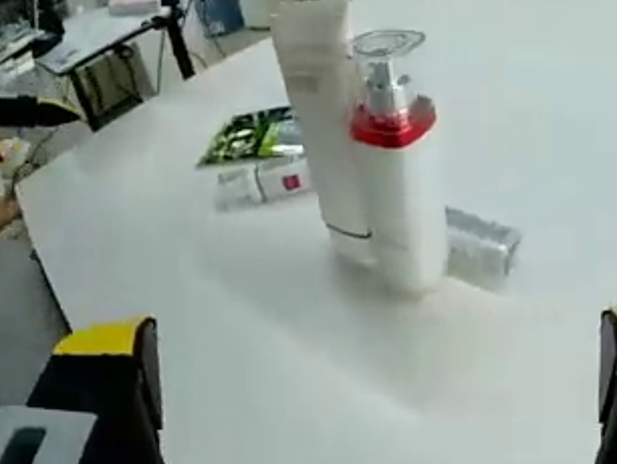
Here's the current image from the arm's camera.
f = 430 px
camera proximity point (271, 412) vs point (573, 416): point (573, 416)
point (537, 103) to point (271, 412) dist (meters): 0.405
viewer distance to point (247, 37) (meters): 3.701
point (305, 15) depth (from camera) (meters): 0.205
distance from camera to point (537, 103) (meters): 0.407
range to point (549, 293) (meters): 0.244
